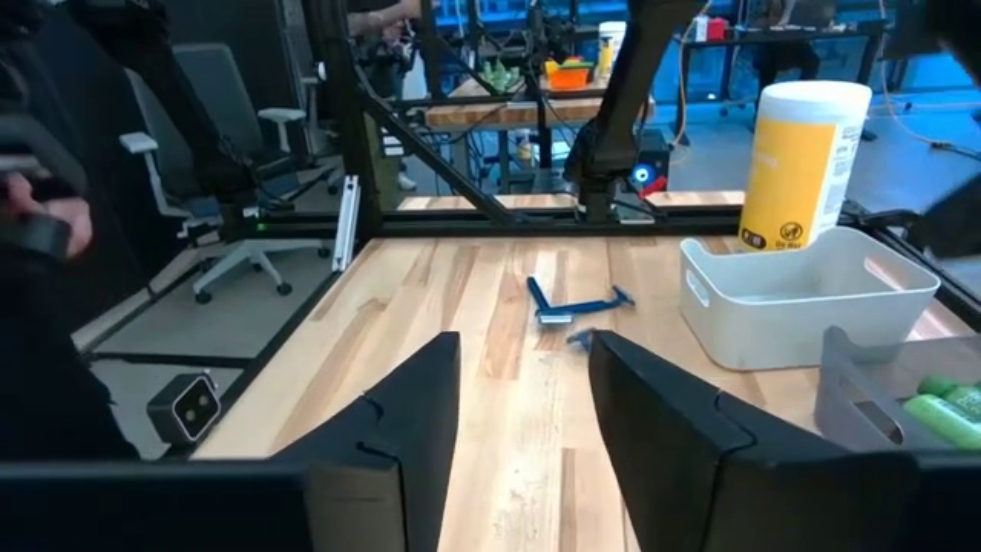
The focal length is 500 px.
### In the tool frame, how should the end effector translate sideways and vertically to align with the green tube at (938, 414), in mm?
324 mm to the right, 172 mm down

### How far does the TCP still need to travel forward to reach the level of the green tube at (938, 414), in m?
0.213 m

